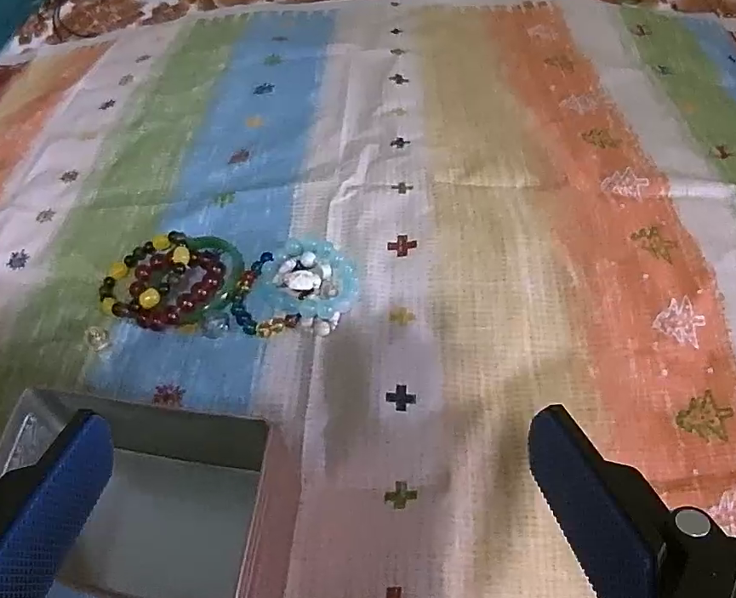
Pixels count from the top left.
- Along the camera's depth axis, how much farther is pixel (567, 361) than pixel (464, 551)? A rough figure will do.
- Relative to the camera, pixel (567, 361) is deeper than pixel (464, 551) by 0.07 m.
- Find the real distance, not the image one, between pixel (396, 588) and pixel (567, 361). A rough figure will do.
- Pixel (396, 588) and pixel (567, 361) sit about 0.16 m from each other.
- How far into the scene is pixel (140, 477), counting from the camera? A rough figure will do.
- Looking through the camera, pixel (140, 477) is about 0.27 m away.
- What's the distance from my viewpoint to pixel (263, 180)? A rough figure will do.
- Measured from the camera, pixel (263, 180) is 0.42 m away.
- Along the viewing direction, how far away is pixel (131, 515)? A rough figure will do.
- The camera depth at pixel (131, 515) is 0.25 m.
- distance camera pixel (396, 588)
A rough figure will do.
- From the viewpoint of this photo, pixel (396, 588) is 0.22 m away.
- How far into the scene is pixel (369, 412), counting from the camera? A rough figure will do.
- Relative to the camera, pixel (369, 412) sits at a depth of 0.28 m.
